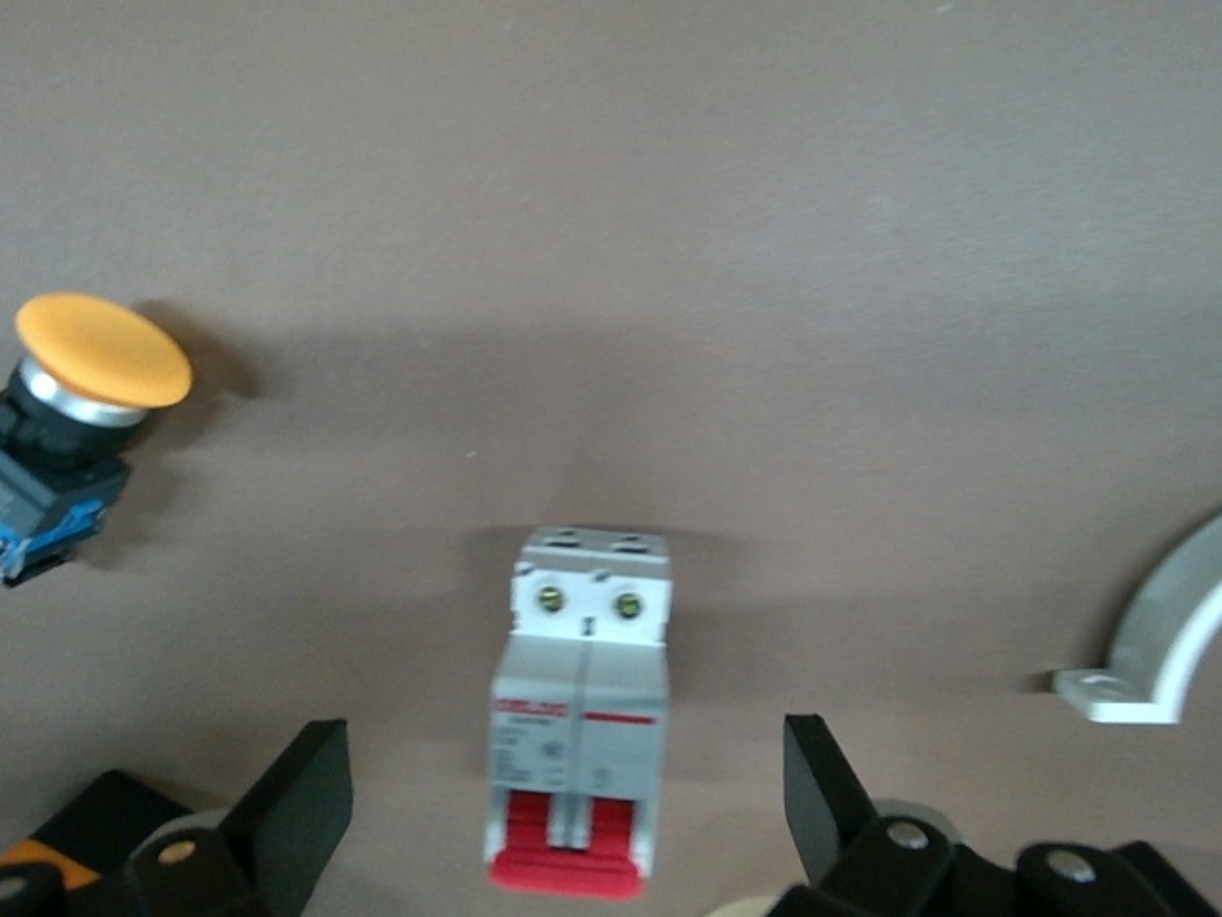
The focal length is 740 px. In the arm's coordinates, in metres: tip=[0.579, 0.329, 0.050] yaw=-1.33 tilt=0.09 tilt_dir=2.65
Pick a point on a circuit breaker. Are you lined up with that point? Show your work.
Circuit breaker: at (577, 738)
Spot straight below the gripper: (566, 730)
Gap right in the image ≈ 0.004 m
Gap up in the image ≈ 0.005 m
Image right, in the arm's axes = (cos(yaw), sin(yaw)) = (cos(-1.33), sin(-1.33)) = (0.238, -0.971)
Image up, in the arm's axes = (-sin(yaw), cos(yaw)) = (0.971, 0.238)
Move = gap right × image right + gap up × image up = 0.004 × (0.238, -0.971) + 0.005 × (0.971, 0.238) = (0.006, -0.003) m
New position = tip + move = (0.579, 0.329) + (0.006, -0.003) = (0.585, 0.326) m
Length of the move = √(0.006² + (-0.003)²) = 0.007 m
Lined up (within 0.02 m)? 0.007 < 0.02, so yes
